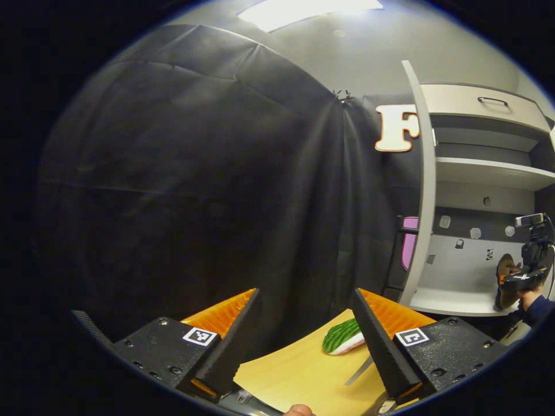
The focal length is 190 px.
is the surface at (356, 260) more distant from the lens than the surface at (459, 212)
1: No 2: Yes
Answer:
2
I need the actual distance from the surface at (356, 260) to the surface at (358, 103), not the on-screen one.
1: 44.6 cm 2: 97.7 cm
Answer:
2
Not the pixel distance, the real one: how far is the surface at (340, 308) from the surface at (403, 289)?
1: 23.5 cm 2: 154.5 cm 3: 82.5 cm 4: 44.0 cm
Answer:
3
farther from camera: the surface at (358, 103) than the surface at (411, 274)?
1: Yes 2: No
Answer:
1
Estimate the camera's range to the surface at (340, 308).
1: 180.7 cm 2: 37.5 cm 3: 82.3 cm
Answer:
3
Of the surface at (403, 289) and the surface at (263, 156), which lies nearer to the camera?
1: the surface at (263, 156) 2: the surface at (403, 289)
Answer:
2
